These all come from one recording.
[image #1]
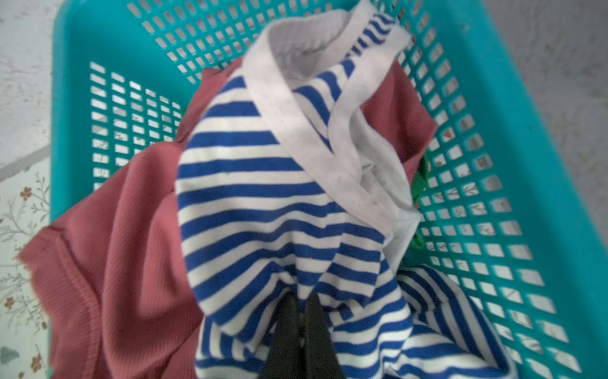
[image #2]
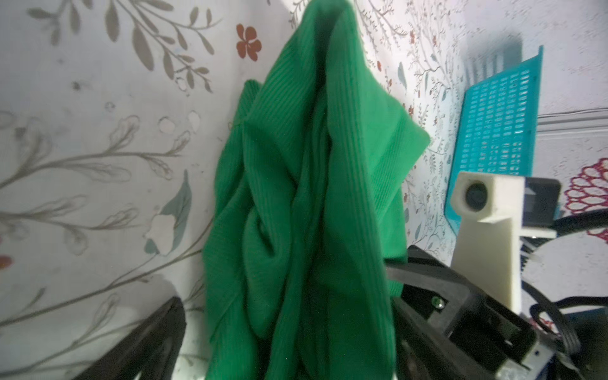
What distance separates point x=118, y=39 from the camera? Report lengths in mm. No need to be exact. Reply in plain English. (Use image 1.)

About 181 millimeters from the camera.

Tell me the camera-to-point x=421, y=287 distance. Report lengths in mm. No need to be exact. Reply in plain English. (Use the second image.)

148 millimeters.

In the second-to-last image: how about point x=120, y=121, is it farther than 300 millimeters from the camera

No.

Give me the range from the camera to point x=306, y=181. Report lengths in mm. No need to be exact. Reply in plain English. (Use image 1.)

Approximately 94 millimeters.

